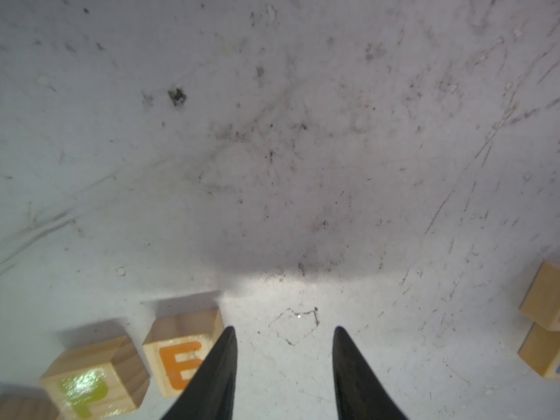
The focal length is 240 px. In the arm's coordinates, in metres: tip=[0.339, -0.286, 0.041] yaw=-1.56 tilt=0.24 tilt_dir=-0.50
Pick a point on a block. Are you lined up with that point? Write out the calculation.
Block: at (96, 379)
Spot straight below the gripper: (282, 304)
Error right in the picture ≈ -0.081 m
Error up in the picture ≈ -0.019 m
Picture right, in the arm's axes = (cos(yaw), sin(yaw)) = (cos(-1.56), sin(-1.56)) = (0.011, -1.000)
Picture up, in the arm's axes = (-sin(yaw), cos(yaw)) = (1.000, 0.011)
Move = error right × picture right + error up × picture up = -0.081 × (0.011, -1.000) + (-0.019) × (1.000, 0.011) = (-0.020, 0.081) m
Target = tip + move = (0.339, -0.286) + (-0.020, 0.081) = (0.319, -0.205) m
Length of the move = √((-0.020)² + 0.081²) = 0.083 m
Lined up (within 0.02 m)? 0.083 ≥ 0.02, so no
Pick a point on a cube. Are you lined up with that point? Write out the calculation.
Cube: at (558, 353)
Spot straight below the gripper: (282, 304)
Error right in the picture ≈ 0.149 m
Error up in the picture ≈ -0.032 m
Picture right, in the arm's axes = (cos(yaw), sin(yaw)) = (cos(-1.56), sin(-1.56)) = (0.011, -1.000)
Picture up, in the arm's axes = (-sin(yaw), cos(yaw)) = (1.000, 0.011)
Move = error right × picture right + error up × picture up = 0.149 × (0.011, -1.000) + (-0.032) × (1.000, 0.011) = (-0.030, -0.149) m
Target = tip + move = (0.339, -0.286) + (-0.030, -0.149) = (0.309, -0.435) m
Length of the move = √((-0.030)² + (-0.149)²) = 0.152 m
Lined up (within 0.02 m)? 0.152 ≥ 0.02, so no
